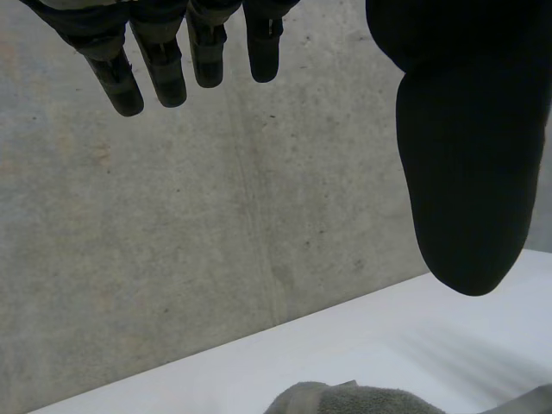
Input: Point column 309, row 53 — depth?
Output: 703 millimetres
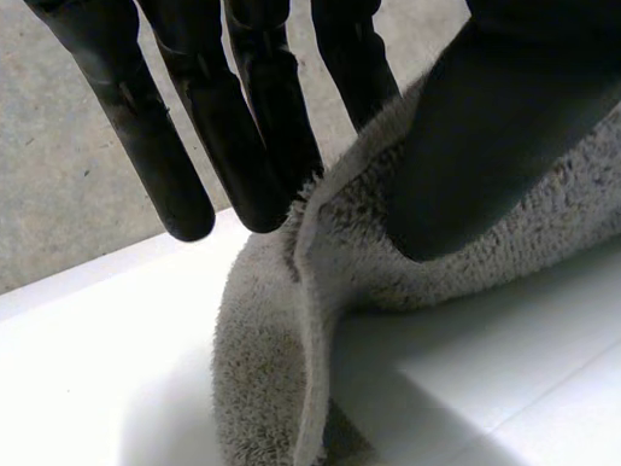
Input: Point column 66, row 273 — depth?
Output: 554 millimetres
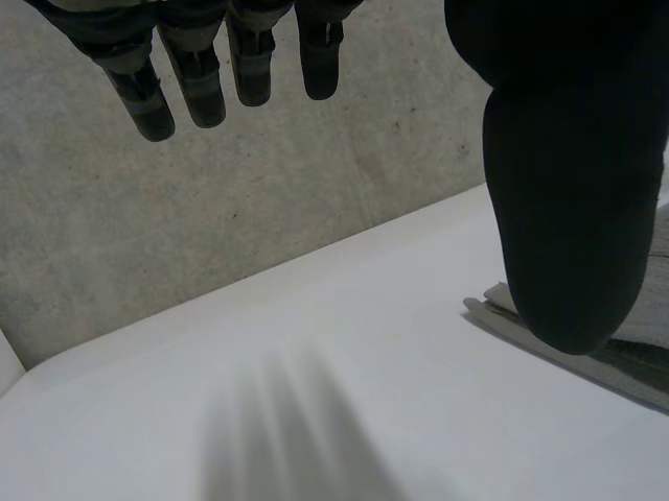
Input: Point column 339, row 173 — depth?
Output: 685 millimetres
